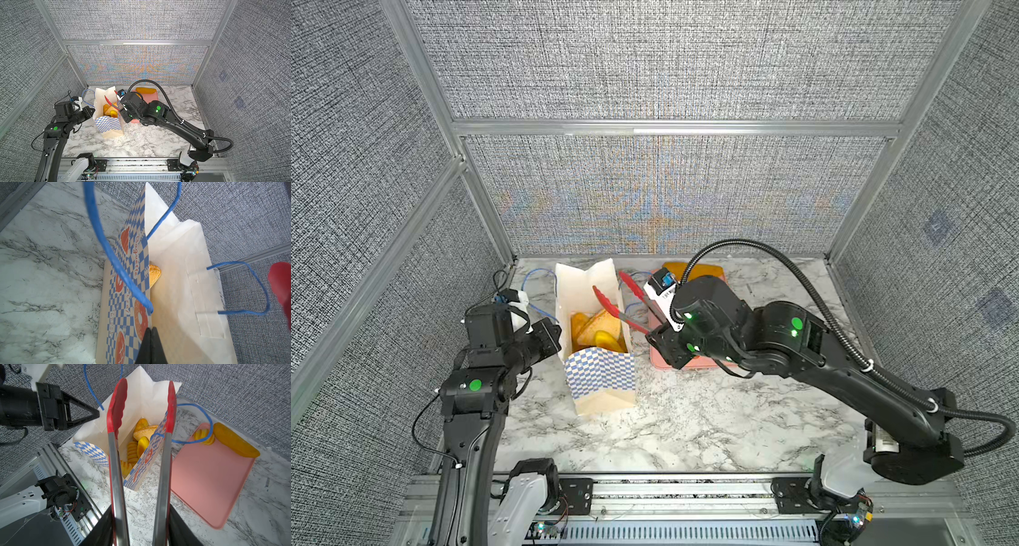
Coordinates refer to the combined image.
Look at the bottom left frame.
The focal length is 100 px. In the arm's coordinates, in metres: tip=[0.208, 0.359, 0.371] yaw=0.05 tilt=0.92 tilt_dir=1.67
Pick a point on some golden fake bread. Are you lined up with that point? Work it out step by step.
Golden fake bread: at (144, 433)
Where the gripper would land if lowered straight down: (145, 505)
Gap right in the picture ≈ 0.006 m
Gap up in the picture ≈ 0.254 m
Picture right, in the arm's axes = (cos(yaw), sin(yaw)) = (cos(0.05), sin(0.05)) = (0.999, 0.050)
Picture up, in the arm's axes = (-sin(yaw), cos(yaw)) = (-0.050, 0.999)
Move = gap right * picture right + gap up * picture up = 0.006 * (0.999, 0.050) + 0.254 * (-0.050, 0.999) = (-0.007, 0.254) m
New position = tip + move = (0.208, 0.359) + (-0.007, 0.254) = (0.201, 0.613) m
Length of the move = sqrt((-0.007)^2 + 0.254^2) = 0.254 m
Lined up (within 0.02 m)? 0.254 >= 0.02, so no
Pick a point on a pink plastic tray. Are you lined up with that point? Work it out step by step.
Pink plastic tray: at (209, 482)
Where the gripper would land if lowered straight down: (145, 505)
Gap right in the picture ≈ 0.273 m
Gap up in the picture ≈ 0.083 m
Picture right, in the arm's axes = (cos(yaw), sin(yaw)) = (cos(0.05), sin(0.05)) = (0.999, 0.050)
Picture up, in the arm's axes = (-sin(yaw), cos(yaw)) = (-0.050, 0.999)
Move = gap right * picture right + gap up * picture up = 0.273 * (0.999, 0.050) + 0.083 * (-0.050, 0.999) = (0.269, 0.097) m
New position = tip + move = (0.208, 0.359) + (0.269, 0.097) = (0.477, 0.456) m
Length of the move = sqrt(0.269^2 + 0.097^2) = 0.286 m
Lined up (within 0.02 m)? 0.286 >= 0.02, so no
